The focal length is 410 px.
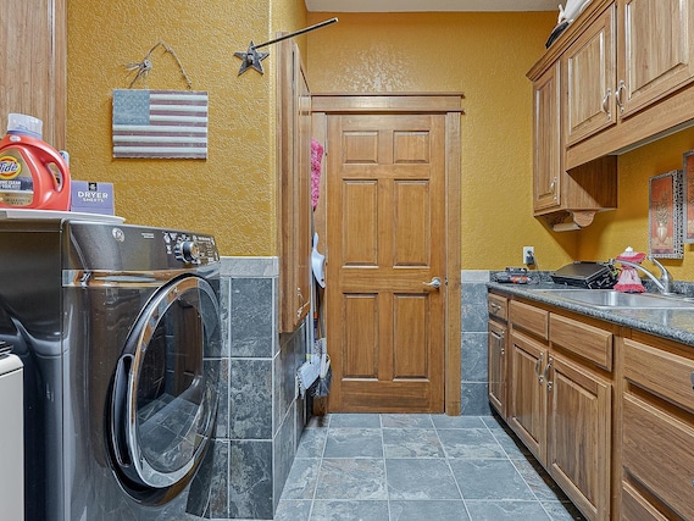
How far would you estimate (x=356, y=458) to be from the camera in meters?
2.20

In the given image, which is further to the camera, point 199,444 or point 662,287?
point 662,287

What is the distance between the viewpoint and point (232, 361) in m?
1.64

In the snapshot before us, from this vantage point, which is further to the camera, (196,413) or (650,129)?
(650,129)

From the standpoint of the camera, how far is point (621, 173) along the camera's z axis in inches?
92.6

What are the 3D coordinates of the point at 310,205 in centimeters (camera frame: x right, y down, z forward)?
(-20, -31, 229)

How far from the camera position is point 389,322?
285 centimetres

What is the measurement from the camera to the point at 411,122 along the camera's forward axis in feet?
9.27

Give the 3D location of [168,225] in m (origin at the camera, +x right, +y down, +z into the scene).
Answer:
(-0.72, -0.14, 1.67)

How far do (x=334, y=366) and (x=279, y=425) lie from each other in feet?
3.61

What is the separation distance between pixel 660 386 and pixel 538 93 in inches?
85.5

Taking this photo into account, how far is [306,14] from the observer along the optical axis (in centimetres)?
282

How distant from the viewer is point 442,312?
2.83 m

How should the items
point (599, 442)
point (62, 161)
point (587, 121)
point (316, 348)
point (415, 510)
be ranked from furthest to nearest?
1. point (316, 348)
2. point (587, 121)
3. point (415, 510)
4. point (599, 442)
5. point (62, 161)

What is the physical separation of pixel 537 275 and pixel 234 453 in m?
2.21

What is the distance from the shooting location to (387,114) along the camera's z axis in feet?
9.27

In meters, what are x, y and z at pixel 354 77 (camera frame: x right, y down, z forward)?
(0.05, -1.27, 2.84)

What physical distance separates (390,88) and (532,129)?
102 cm

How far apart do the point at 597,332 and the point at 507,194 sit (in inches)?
63.1

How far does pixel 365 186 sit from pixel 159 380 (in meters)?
2.02

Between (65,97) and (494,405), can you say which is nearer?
(65,97)

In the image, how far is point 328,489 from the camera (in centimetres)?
191

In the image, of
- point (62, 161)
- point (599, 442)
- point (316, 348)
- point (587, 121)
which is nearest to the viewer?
point (62, 161)
